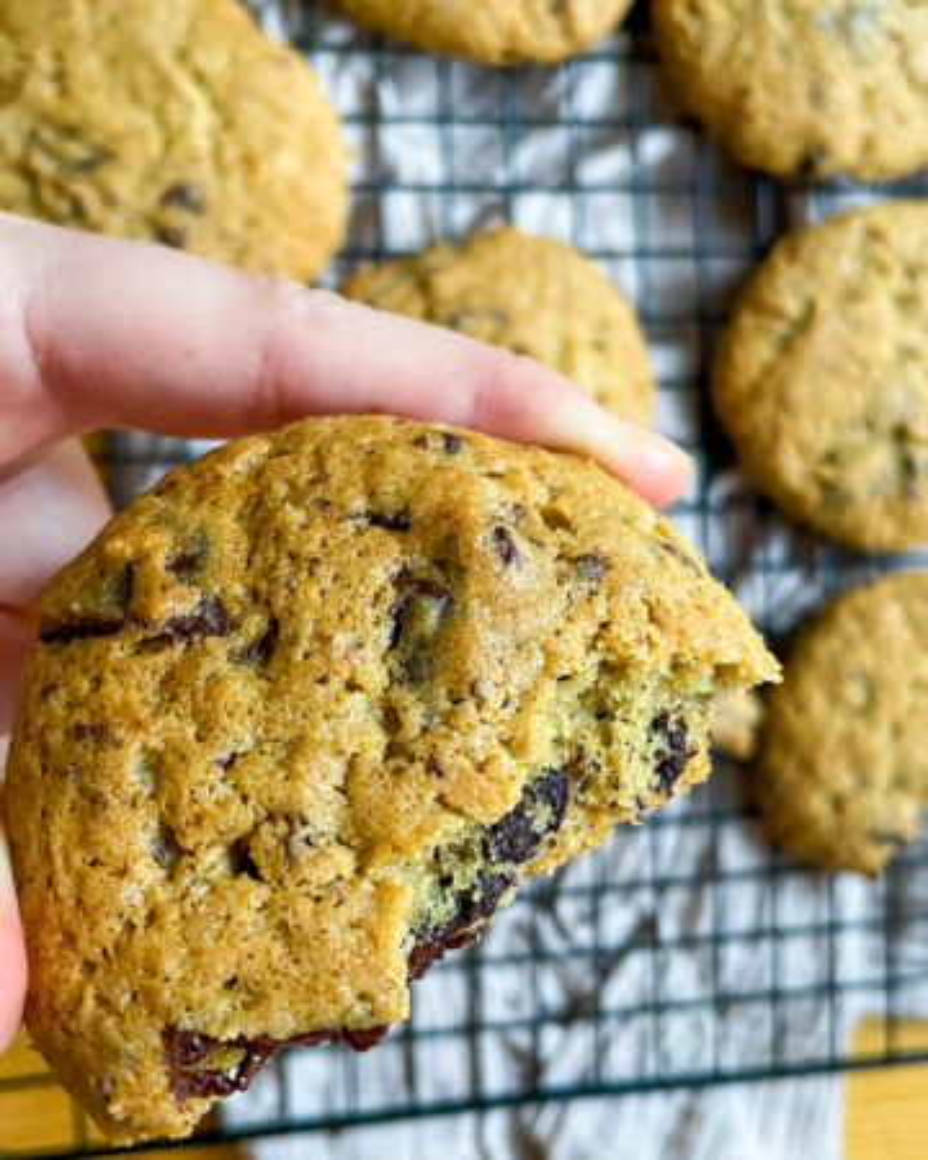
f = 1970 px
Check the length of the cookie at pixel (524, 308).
About 6.3 centimetres, I think.

